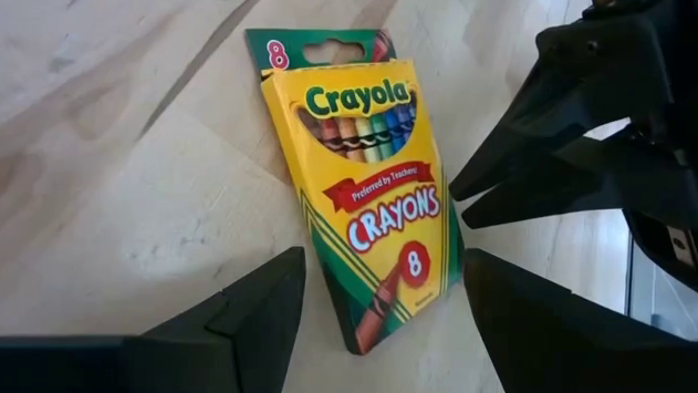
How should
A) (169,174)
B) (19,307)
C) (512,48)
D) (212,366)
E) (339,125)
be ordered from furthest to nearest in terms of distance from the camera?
(512,48) > (339,125) > (169,174) > (19,307) > (212,366)

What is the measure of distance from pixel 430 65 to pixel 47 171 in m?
0.16

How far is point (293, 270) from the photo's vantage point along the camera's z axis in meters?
0.09

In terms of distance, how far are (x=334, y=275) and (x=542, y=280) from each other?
6.1cm

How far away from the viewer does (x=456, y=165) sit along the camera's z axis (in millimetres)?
179

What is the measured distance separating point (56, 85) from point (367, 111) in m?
0.09

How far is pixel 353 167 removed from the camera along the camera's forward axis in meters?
0.12

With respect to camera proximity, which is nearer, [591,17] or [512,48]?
[591,17]

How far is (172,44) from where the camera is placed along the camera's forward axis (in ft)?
0.34

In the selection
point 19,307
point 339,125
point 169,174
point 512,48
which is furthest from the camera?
point 512,48

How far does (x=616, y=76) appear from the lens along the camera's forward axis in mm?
114

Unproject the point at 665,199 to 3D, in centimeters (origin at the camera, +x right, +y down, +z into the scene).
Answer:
(11.4, 0.1, 12.7)

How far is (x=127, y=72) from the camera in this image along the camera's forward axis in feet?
0.31

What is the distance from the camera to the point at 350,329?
0.386 feet

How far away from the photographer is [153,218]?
94 millimetres

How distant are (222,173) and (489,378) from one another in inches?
6.27

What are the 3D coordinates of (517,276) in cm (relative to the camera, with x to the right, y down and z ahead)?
(4.0, 1.9, 8.3)

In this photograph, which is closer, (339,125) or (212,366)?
(212,366)

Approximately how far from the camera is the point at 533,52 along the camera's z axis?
25.2cm

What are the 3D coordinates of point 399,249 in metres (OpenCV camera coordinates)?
(0.019, 0.020, 0.133)

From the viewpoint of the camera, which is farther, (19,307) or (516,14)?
(516,14)

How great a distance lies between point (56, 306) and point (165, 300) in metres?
0.02

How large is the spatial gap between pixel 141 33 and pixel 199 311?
78 millimetres
